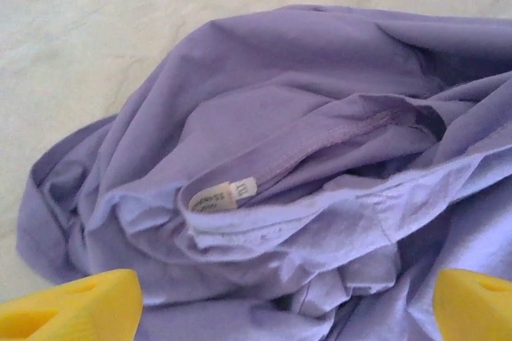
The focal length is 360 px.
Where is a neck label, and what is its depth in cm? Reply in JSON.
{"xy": [222, 196], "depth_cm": 19.0}
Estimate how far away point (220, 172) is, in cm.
19.4
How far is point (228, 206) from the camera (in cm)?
19.0
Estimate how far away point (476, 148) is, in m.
0.149
